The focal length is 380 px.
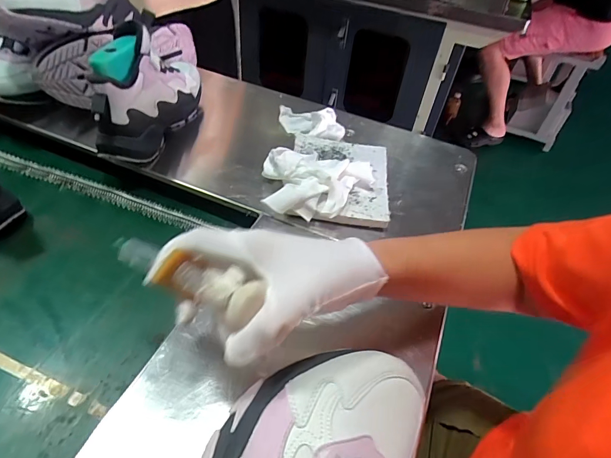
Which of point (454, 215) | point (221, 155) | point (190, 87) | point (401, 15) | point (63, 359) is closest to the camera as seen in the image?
point (63, 359)

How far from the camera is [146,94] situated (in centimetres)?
48.0

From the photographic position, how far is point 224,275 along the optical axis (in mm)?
244

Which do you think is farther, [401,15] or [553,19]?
[553,19]

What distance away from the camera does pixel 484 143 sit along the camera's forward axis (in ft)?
6.699

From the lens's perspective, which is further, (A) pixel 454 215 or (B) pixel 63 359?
(A) pixel 454 215

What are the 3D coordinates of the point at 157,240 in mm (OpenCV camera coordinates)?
(-185, 14, 482)

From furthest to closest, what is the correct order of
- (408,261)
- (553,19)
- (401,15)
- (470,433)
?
(553,19)
(401,15)
(470,433)
(408,261)

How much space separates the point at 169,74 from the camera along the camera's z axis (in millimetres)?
529

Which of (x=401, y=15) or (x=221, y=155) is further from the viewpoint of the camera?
(x=401, y=15)

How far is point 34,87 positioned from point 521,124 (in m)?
2.096

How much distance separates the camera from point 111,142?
1.563ft

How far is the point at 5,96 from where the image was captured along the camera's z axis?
0.534m

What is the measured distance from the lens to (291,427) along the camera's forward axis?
0.737ft

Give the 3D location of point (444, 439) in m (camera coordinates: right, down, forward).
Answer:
(0.170, 0.257, 0.470)

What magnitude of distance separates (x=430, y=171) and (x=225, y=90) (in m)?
0.393

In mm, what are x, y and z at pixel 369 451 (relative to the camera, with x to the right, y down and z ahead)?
(37, 131, 226)

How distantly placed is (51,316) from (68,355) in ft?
0.186

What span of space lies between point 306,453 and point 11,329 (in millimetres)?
338

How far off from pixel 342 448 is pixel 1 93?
623 millimetres

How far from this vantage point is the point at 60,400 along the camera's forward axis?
0.337 metres

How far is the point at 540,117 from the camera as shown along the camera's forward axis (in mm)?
1927

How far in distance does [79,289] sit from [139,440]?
205 millimetres
